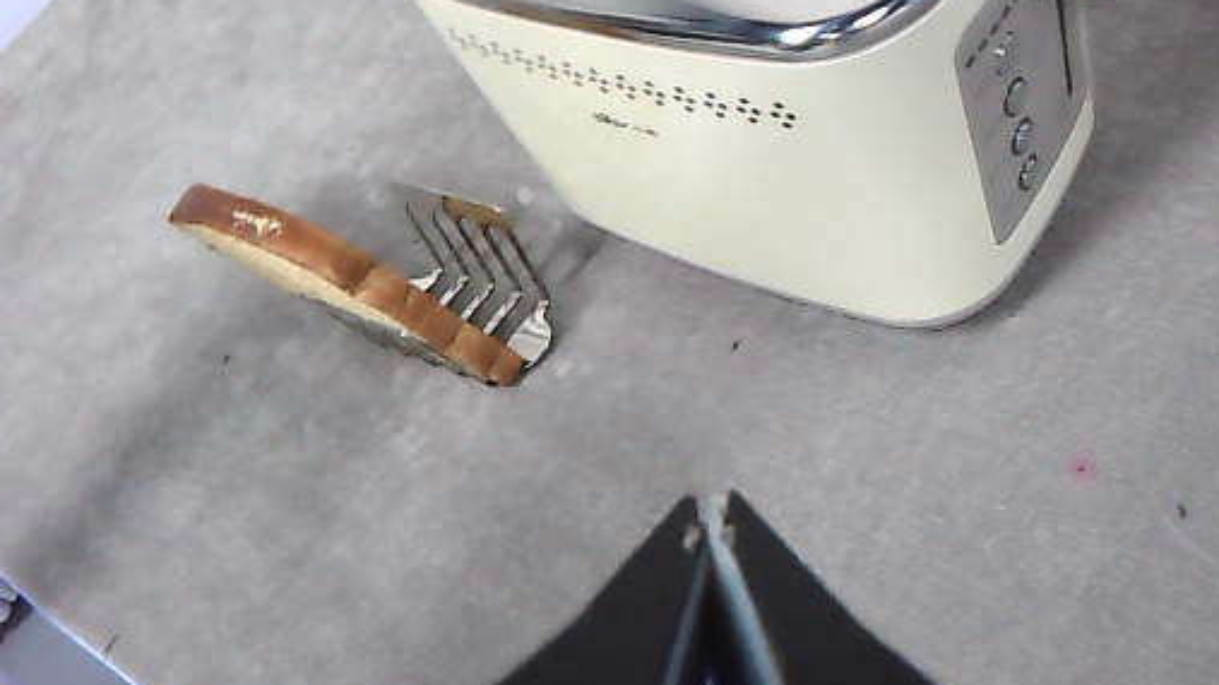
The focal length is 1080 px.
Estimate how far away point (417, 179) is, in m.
0.631
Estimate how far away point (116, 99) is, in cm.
79.1
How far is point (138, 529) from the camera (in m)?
0.555
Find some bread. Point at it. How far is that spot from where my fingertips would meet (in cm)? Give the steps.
Where the fingertips would meet: at (720, 573), depth ≈ 12.3 cm
Bread: at (268, 239), depth ≈ 41.7 cm
Forward = object depth - fingertip depth = 41.7 - 12.3 = 29.4 cm
Right of the fingertips ≈ -17.1 cm
Down from the fingertips ≈ -5.8 cm
Distance = sqrt(forward^2 + right^2 + down^2) = sqrt(29.4^2 + (-17.1)^2 + (-5.8)^2) = 34.5 cm
